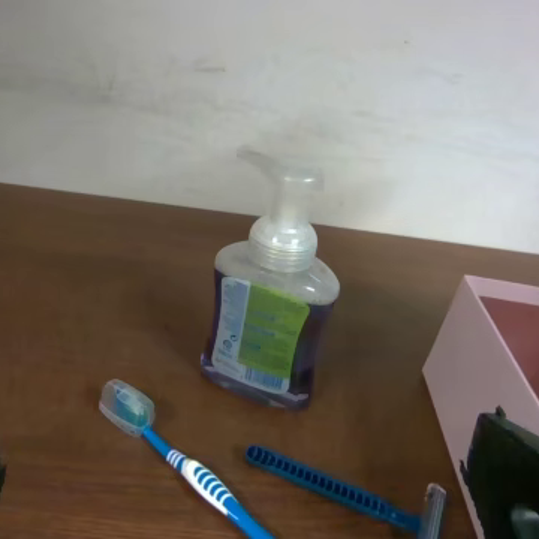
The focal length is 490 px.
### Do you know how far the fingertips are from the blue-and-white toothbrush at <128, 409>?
About 22.0 cm.

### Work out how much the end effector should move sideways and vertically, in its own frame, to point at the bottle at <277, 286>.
Right by 2.4 cm / down by 6.4 cm.

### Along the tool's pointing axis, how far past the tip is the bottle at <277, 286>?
About 18.6 cm.

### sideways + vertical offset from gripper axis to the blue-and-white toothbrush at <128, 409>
Left by 6.8 cm / down by 13.6 cm.

